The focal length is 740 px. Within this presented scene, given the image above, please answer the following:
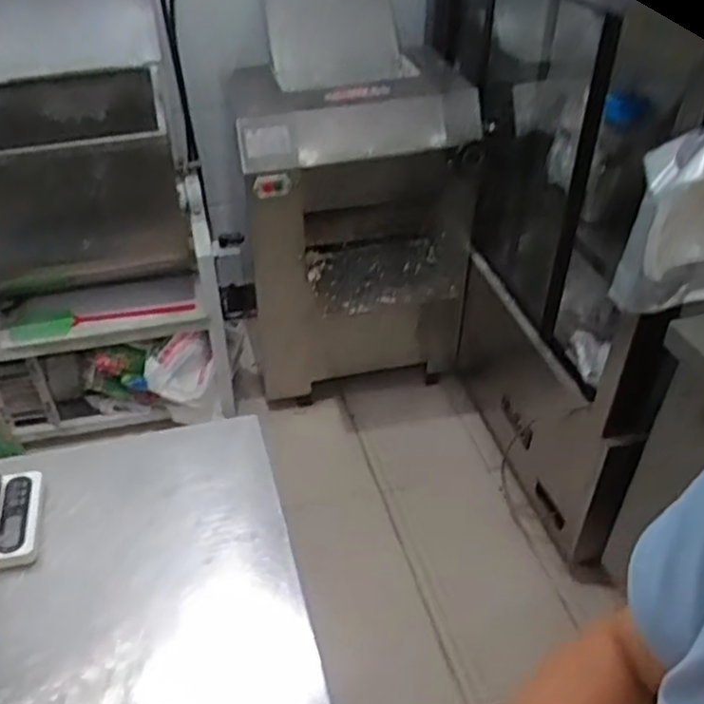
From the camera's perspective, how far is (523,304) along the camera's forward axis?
1664 mm

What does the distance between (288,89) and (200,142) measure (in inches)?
11.90

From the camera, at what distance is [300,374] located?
2.146 metres

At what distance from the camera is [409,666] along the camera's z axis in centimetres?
168.3

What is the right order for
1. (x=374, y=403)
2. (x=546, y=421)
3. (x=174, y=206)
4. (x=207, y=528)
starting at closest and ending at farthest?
(x=207, y=528) → (x=546, y=421) → (x=174, y=206) → (x=374, y=403)

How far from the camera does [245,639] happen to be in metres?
0.736

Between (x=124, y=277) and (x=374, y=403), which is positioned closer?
(x=124, y=277)

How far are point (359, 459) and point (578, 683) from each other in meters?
1.423

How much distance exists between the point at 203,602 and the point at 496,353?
1319 mm

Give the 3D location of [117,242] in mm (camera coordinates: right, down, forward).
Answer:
(-568, -263, 1754)

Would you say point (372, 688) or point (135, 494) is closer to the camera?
point (135, 494)

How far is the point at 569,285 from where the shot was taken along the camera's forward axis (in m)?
1.598

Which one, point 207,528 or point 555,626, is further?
point 555,626

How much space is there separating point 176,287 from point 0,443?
57.0 cm

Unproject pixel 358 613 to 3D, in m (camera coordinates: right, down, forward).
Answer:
(0.015, 0.620, 1.720)

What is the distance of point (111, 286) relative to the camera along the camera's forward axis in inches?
71.72

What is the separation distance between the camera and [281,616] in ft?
2.461

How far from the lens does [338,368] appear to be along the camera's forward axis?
2.172 metres

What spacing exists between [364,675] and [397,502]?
0.412m

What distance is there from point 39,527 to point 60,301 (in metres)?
1.097

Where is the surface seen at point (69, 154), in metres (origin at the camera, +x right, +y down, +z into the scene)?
(-0.604, -0.422, 1.553)

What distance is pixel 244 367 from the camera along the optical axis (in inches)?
82.70

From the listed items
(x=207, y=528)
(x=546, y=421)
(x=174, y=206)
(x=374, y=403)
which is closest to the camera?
(x=207, y=528)
